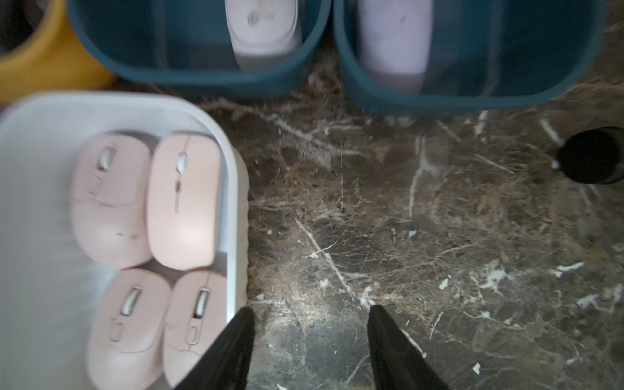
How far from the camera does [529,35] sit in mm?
170

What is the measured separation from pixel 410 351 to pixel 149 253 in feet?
0.694

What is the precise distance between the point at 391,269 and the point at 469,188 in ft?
0.333

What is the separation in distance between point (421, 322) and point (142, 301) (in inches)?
9.69

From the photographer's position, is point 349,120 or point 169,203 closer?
point 169,203

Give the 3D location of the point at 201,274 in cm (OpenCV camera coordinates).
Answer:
(-9.4, 6.5, 18.8)

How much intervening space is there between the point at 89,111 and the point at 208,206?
0.094 meters

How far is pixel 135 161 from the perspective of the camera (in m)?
0.172

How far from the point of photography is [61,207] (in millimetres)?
163

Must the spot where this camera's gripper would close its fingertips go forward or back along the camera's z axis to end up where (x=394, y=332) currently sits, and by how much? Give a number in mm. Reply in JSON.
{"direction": "back", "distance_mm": 19}

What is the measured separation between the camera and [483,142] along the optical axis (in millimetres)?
202

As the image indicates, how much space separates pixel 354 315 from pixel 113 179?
232 millimetres

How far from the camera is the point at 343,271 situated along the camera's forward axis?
207mm

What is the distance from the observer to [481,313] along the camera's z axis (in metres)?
0.208

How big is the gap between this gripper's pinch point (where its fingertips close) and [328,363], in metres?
0.154

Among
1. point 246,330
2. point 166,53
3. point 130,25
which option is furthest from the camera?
point 166,53

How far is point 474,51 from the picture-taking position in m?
0.195

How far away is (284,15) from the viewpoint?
168mm

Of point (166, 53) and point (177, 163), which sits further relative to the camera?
point (166, 53)

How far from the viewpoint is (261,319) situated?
209 mm

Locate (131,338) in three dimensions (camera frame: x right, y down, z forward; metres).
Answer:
(-0.142, 0.107, 0.173)

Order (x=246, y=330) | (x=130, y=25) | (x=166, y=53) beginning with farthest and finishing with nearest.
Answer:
1. (x=166, y=53)
2. (x=130, y=25)
3. (x=246, y=330)

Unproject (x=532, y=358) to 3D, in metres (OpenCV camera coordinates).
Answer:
(0.212, 0.148, 0.209)

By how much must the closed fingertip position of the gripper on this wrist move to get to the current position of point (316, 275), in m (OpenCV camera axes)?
(0.005, 0.021, 0.112)

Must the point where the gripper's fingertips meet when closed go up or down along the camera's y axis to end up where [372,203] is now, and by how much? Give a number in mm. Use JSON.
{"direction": "up", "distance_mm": 42}

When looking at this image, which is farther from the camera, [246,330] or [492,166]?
[492,166]

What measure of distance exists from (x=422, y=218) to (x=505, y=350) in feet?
0.474
